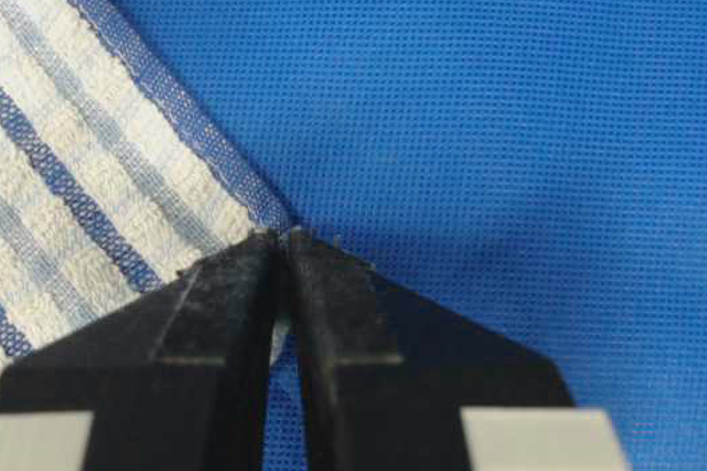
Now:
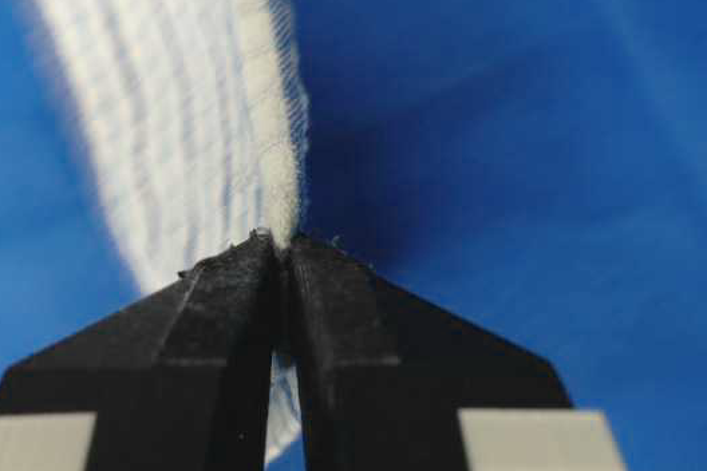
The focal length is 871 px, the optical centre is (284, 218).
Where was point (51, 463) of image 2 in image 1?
on the gripper
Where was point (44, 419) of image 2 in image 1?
on the gripper
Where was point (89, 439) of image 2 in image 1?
on the gripper
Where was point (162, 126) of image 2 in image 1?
out of view
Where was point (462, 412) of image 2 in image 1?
on the gripper
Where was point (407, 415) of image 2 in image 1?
on the gripper
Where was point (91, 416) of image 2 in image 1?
on the gripper
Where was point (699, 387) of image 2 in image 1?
out of view
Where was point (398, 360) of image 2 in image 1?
on the gripper
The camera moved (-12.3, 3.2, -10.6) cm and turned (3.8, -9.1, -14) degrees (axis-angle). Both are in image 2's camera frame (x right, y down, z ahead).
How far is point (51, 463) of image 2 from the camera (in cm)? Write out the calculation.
Same point in image 1: it moves with the camera, so can't triangulate
Depth by eye ≈ 7.6 cm
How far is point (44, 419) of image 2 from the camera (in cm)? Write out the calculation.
Same point in image 1: it moves with the camera, so can't triangulate
Depth by eye ≈ 7.8 cm
